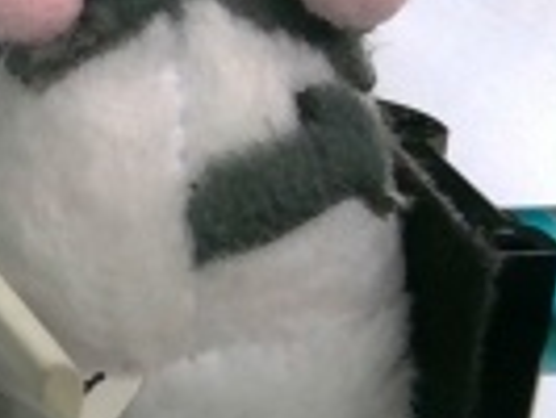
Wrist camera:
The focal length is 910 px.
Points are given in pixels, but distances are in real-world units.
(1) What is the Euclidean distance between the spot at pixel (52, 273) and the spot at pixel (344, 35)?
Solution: 0.034 meters
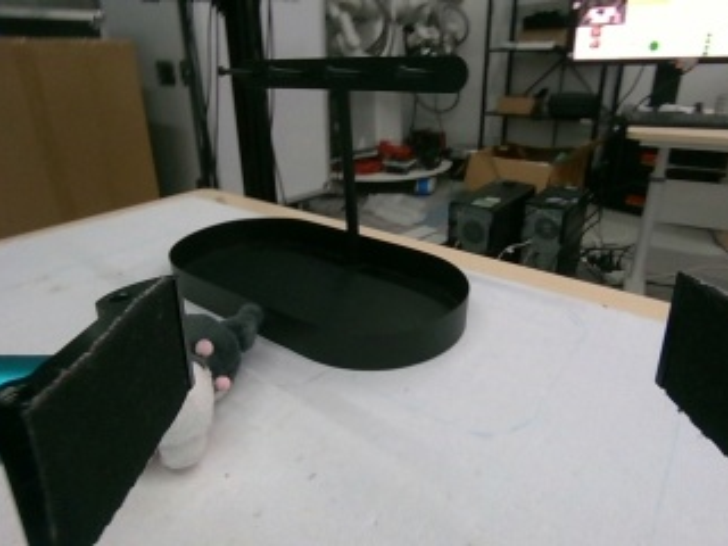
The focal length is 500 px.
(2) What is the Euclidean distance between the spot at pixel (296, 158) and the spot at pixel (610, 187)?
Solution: 1.661 meters
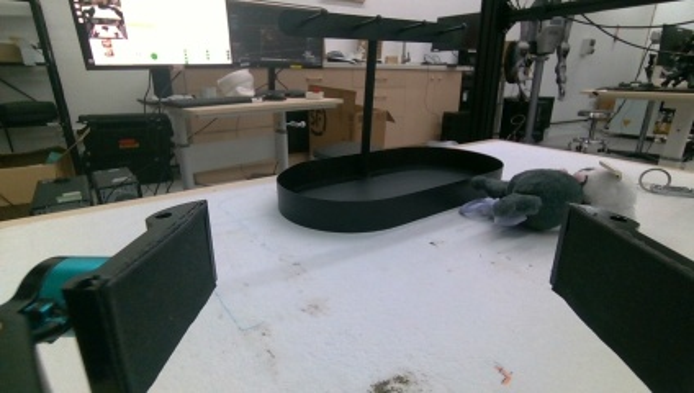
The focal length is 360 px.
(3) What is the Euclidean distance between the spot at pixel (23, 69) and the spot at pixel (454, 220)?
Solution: 3.085 meters
